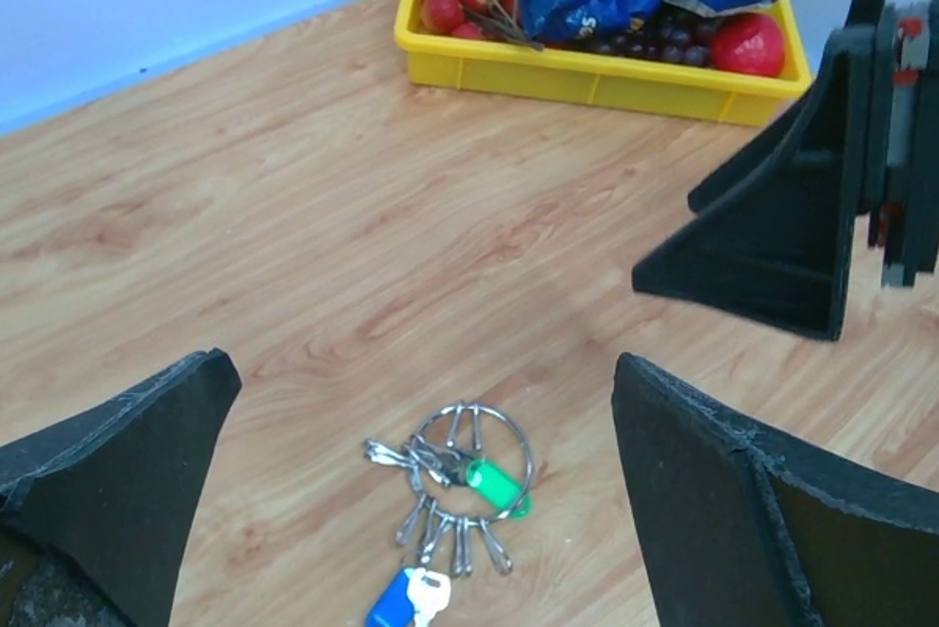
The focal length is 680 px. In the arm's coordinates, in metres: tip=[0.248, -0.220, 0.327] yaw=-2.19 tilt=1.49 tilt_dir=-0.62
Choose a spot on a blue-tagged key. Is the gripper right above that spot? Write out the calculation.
Blue-tagged key: pixel (388, 618)
Going straight down, the gripper lands at: (402, 609)
Offset right in the image ~ -0.009 m
Offset up in the image ~ -0.005 m
Image right, in the arm's axes = (cos(yaw), sin(yaw)) = (cos(-2.19), sin(-2.19)) = (-0.580, -0.814)
Image up, in the arm's axes = (-sin(yaw), cos(yaw)) = (0.814, -0.580)
Move = offset right * image right + offset up * image up = -0.009 * (-0.580, -0.814) + (-0.005) * (0.814, -0.580) = (0.001, 0.010) m
Goal = tip + move = (0.248, -0.220) + (0.001, 0.010) = (0.249, -0.210) m
Distance to move = sqrt(0.001**2 + 0.010**2) = 0.010 m
Lined up (within 0.02 m)? 0.010 < 0.02, so yes
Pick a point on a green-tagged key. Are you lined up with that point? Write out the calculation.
Green-tagged key: pixel (495, 484)
Going straight down, the gripper lands at: (402, 609)
Offset right in the image ~ 0.059 m
Offset up in the image ~ 0.077 m
Image right, in the arm's axes = (cos(yaw), sin(yaw)) = (cos(-2.19), sin(-2.19)) = (-0.580, -0.814)
Image up, in the arm's axes = (-sin(yaw), cos(yaw)) = (0.814, -0.580)
Move = offset right * image right + offset up * image up = 0.059 * (-0.580, -0.814) + 0.077 * (0.814, -0.580) = (0.028, -0.093) m
Goal = tip + move = (0.248, -0.220) + (0.028, -0.093) = (0.276, -0.313) m
Distance to move = sqrt(0.028**2 + (-0.093)**2) = 0.097 m
Lined up (within 0.02 m)? 0.097 >= 0.02, so no
